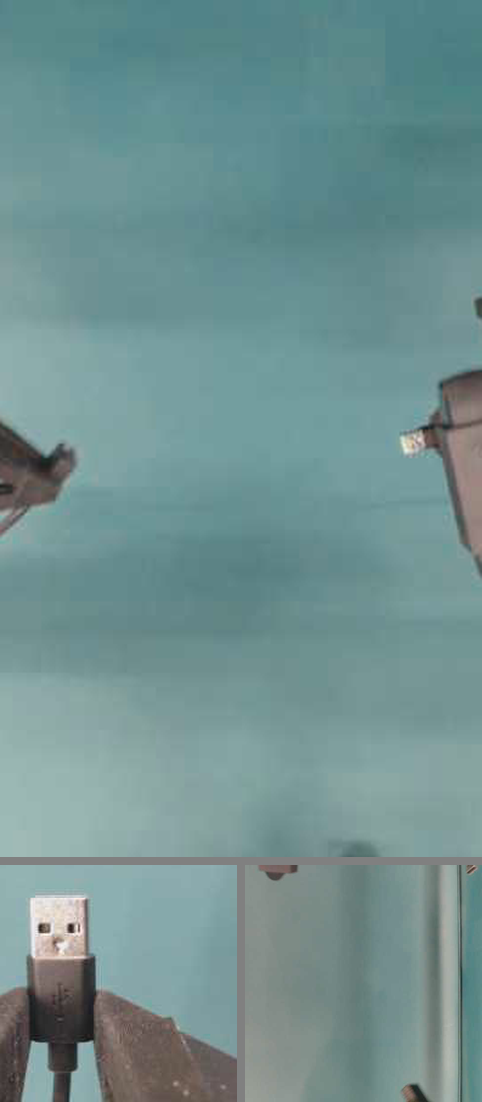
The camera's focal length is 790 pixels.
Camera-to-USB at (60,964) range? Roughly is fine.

16 cm

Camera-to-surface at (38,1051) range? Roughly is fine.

27 cm

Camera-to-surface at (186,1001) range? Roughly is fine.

29 cm

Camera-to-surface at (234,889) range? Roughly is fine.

30 cm

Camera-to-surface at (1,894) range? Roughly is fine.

26 cm

